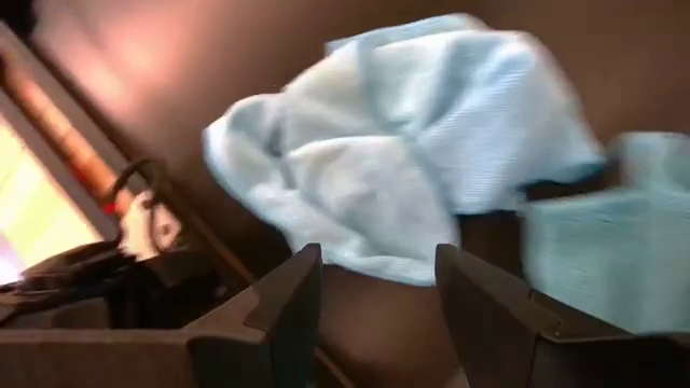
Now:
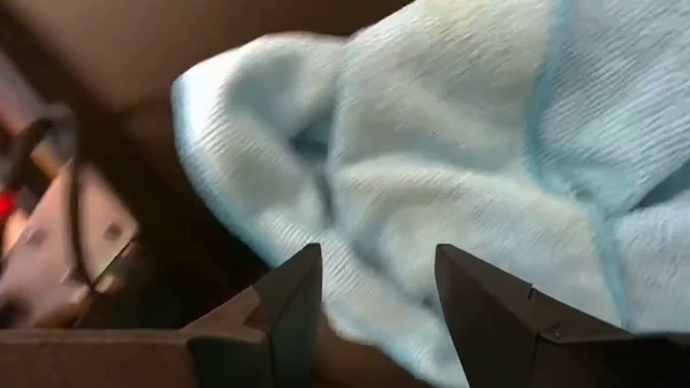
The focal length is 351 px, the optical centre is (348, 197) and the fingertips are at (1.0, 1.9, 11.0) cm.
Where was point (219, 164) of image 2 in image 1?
[230, 169]
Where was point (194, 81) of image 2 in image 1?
[212, 129]
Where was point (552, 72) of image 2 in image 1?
[370, 82]
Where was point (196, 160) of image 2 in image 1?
[217, 166]
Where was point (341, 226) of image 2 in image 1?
[296, 187]
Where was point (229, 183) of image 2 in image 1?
[235, 176]
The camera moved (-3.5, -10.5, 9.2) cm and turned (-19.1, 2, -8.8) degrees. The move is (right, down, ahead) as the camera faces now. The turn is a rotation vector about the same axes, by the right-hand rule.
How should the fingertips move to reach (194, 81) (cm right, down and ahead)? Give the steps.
Match in image 1: (212, 129)
Lens distortion: small
Corrected for the turn = (212, 129) rotated by (19.1, -2, 8.8) degrees = (200, -34)
Disparity in y = -34 - 81 = -115 px
Pixels from centre = -34 - 197 = -231 px
Depth = (focal length * move down - pixels from centre * move ahead) / disparity = (351 * (-10.5) - (-231) * 9.2) / (-115) = (-3685.5 - (-2125.2)) / (-115) = -1560.3 / (-115) = 13.6 cm
Right of the camera = (x - centre x) * depth / focal length = (194 - 348) * 13.6 / 351 = -6.0 cm
Down from the camera = (y - centre y) * depth / focal length = (81 - 197) * 13.6 / 351 = -4.5 cm
Offset = (right, down, depth) - fingertips = (-6.0, -4.5, 13.6) - (1.0, 1.9, 11.0) = (-7.0, -6.4, 2.6) cm
Between the fingers? no
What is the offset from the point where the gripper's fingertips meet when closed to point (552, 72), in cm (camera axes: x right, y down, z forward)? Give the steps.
Match in image 1: (370, 82)
Lens distortion: small
Corrected for the turn = (370, 82) rotated by (19.1, -2, 8.8) degrees = (391, -64)
Disparity in x = 391 - 552 = -161 px
Pixels from centre = 391 - 348 = 43 px
Depth = (focal length * move right - pixels from centre * move ahead) / disparity = (351 * (-3.5) - 43 * 9.2) / (-161) = (-1228.5 - 395.6) / (-161) = -1624.1 / (-161) = 10.1 cm
Right of the camera ≈ 6.0 cm
Down from the camera ≈ -3.7 cm
Offset = (right, down, depth) - fingertips = (6.0, -3.7, 10.1) - (1.0, 1.9, 11.0) = (5.0, -5.6, -0.9) cm
Between the fingers? no
